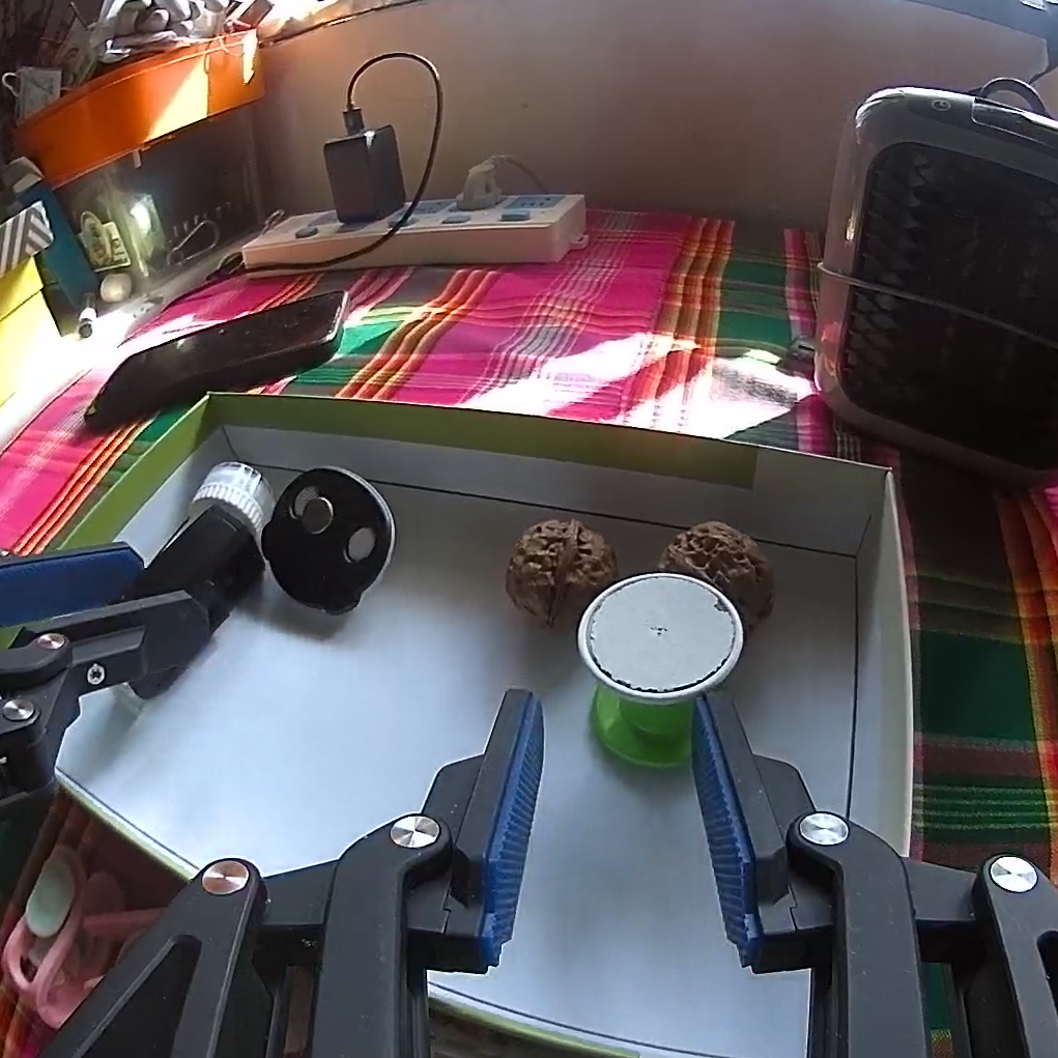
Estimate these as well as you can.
1. With the camera turning rightward, would whatever is at the centre of the current view leave the shot later or earlier than the tray at x=307, y=731?
later
2. In normalised coordinates running from -1 at the right edge to +1 at the left edge, is the tray at x=307, y=731's horizontal coordinate positive or negative?
positive
